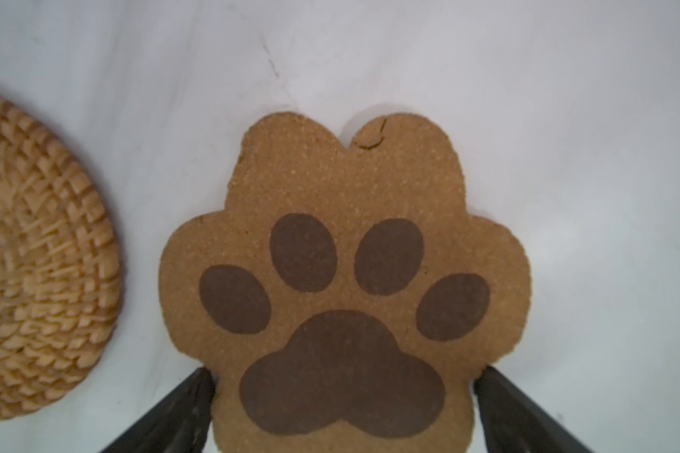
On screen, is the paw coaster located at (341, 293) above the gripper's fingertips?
yes

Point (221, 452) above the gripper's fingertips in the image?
no

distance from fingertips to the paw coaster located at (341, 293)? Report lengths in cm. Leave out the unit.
3.4

